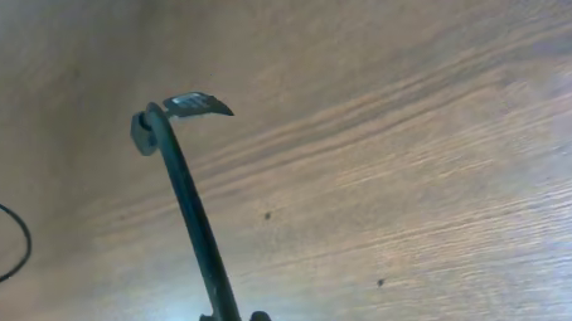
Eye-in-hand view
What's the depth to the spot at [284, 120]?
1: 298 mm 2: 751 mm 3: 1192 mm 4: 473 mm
1
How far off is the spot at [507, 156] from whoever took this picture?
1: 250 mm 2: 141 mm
1
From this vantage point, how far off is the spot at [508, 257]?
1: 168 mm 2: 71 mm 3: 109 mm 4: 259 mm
4
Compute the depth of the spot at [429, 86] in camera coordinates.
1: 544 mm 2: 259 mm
2
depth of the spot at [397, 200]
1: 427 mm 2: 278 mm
2
